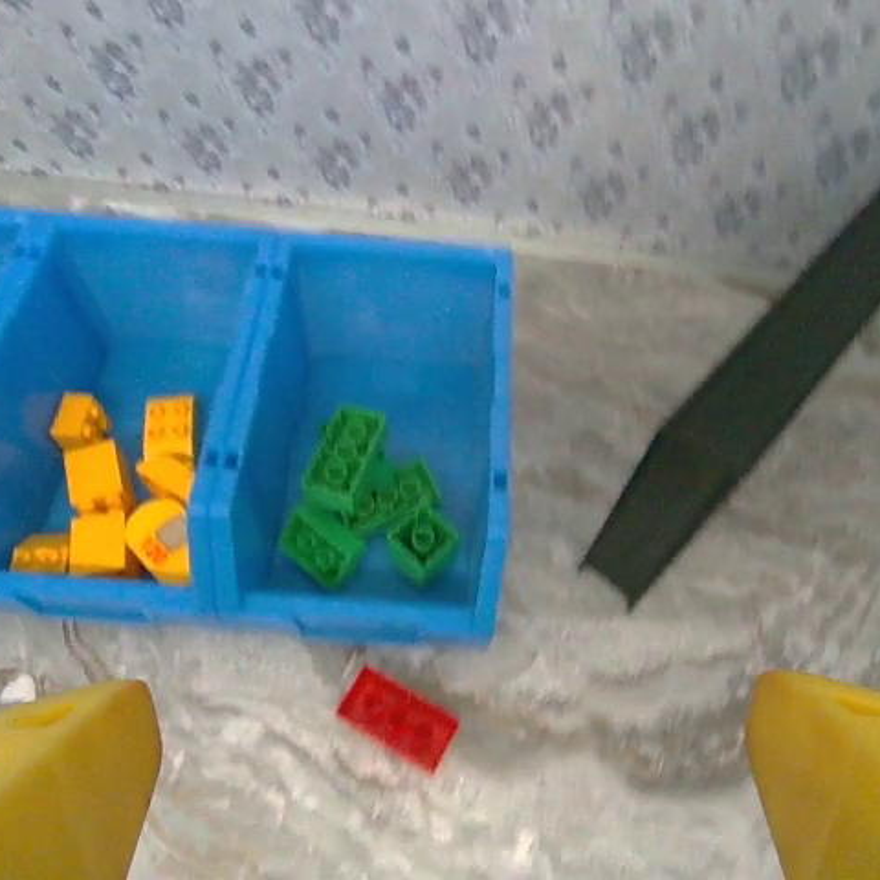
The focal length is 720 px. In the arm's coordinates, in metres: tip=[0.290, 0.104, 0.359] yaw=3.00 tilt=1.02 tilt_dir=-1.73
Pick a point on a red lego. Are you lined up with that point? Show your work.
Red lego: at (380, 706)
Spot straight below the gripper: (434, 858)
Error right in the image ~ -0.031 m
Error up in the image ~ 0.074 m
Image right, in the arm's axes = (cos(yaw), sin(yaw)) = (cos(3.00), sin(3.00)) = (-0.990, 0.141)
Image up, in the arm's axes = (-sin(yaw), cos(yaw)) = (-0.141, -0.990)
Move = error right * image right + error up * image up = -0.031 * (-0.990, 0.141) + 0.074 * (-0.141, -0.990) = (0.020, -0.078) m
Goal = tip + move = (0.290, 0.104) + (0.020, -0.078) = (0.310, 0.026) m
Distance to move = sqrt(0.020**2 + (-0.078)**2) = 0.081 m
Lined up (within 0.02 m)? 0.081 >= 0.02, so no
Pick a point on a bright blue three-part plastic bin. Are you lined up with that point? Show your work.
Bright blue three-part plastic bin: at (22, 307)
Spot straight below the gripper: (434, 858)
Error right in the image ~ -0.248 m
Error up in the image ~ 0.282 m
Image right, in the arm's axes = (cos(yaw), sin(yaw)) = (cos(3.00), sin(3.00)) = (-0.990, 0.141)
Image up, in the arm's axes = (-sin(yaw), cos(yaw)) = (-0.141, -0.990)
Move = error right * image right + error up * image up = -0.248 * (-0.990, 0.141) + 0.282 * (-0.141, -0.990) = (0.206, -0.314) m
Goal = tip + move = (0.290, 0.104) + (0.206, -0.314) = (0.496, -0.210) m
Distance to move = sqrt(0.206**2 + (-0.314)**2) = 0.376 m
Lined up (within 0.02 m)? 0.376 >= 0.02, so no
